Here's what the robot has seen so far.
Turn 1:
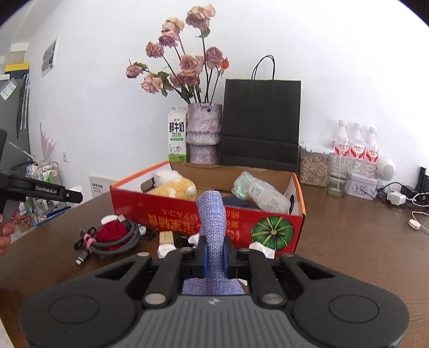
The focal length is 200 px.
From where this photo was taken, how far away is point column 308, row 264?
Roughly 7.8 cm.
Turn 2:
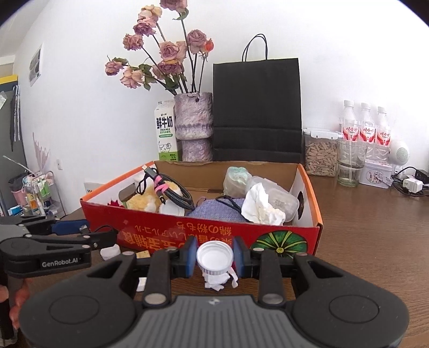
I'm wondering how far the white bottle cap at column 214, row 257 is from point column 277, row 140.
I'd say 46.6 cm.
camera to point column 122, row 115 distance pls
82.3 cm from the camera.
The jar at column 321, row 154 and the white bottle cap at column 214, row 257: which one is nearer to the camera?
The nearer one is the white bottle cap.
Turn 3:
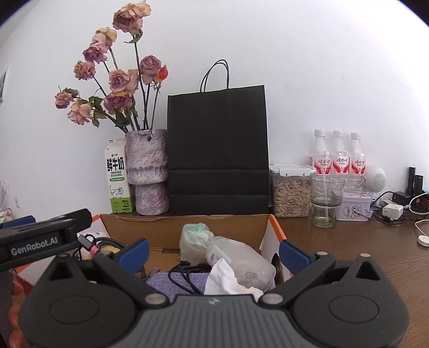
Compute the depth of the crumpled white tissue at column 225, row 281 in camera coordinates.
16.6 cm, roughly.
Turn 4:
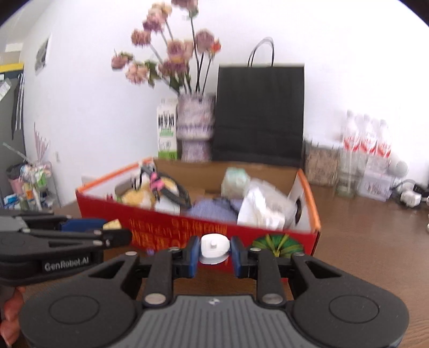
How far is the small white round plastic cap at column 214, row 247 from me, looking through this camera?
Approximately 12.7 cm.
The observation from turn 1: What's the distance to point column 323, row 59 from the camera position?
That's 51.4 cm.
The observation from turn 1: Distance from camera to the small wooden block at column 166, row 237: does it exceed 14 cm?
Yes.
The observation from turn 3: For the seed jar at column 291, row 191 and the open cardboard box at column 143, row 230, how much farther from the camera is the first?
Approximately 11.6 cm.
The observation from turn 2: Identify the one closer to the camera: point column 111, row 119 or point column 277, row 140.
It looks like point column 277, row 140 is nearer.
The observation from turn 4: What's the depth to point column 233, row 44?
It's about 54.5 cm away.
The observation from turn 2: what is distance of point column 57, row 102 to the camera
It's about 98.9 cm away.
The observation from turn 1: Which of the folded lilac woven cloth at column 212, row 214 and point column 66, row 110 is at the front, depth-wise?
The folded lilac woven cloth at column 212, row 214, I think.
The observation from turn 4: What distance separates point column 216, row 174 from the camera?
42.2 cm from the camera.
